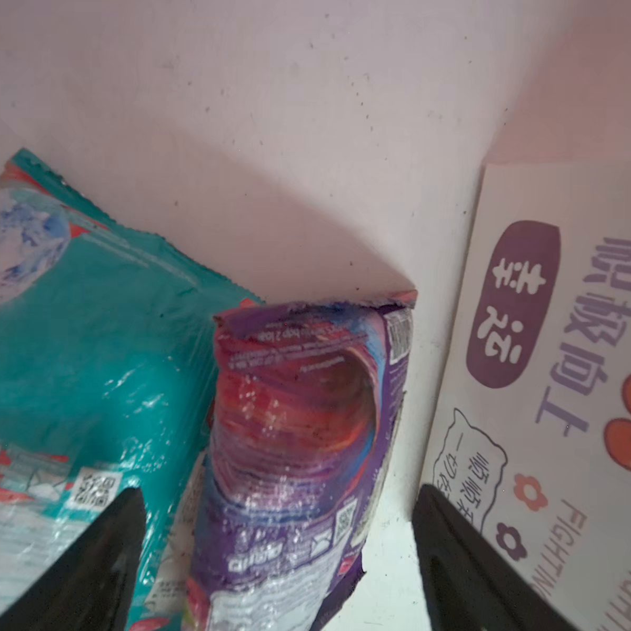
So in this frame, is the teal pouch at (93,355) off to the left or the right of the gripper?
Left.
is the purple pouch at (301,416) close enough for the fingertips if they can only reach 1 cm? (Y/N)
N.
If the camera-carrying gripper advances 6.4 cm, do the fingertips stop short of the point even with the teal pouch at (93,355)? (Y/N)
N.
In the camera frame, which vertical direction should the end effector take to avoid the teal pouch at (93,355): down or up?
Down.
